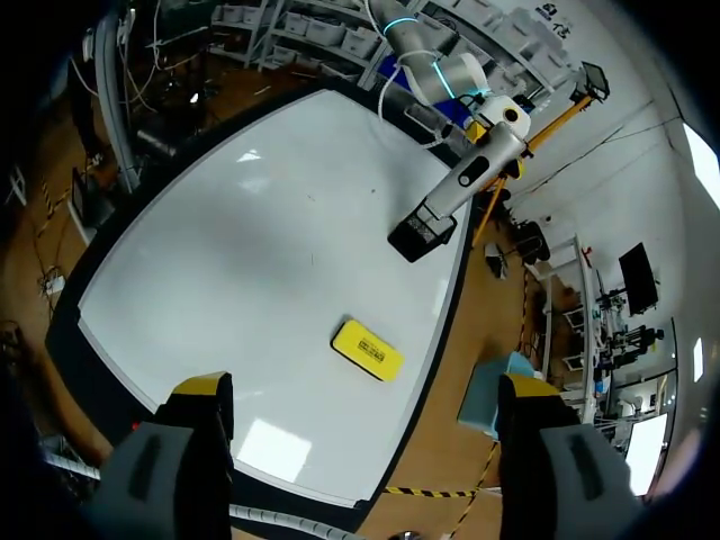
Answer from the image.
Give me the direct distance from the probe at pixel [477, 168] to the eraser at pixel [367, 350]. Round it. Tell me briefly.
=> The distance is about 30 cm.
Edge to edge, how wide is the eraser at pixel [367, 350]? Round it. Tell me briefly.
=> 5 cm wide.
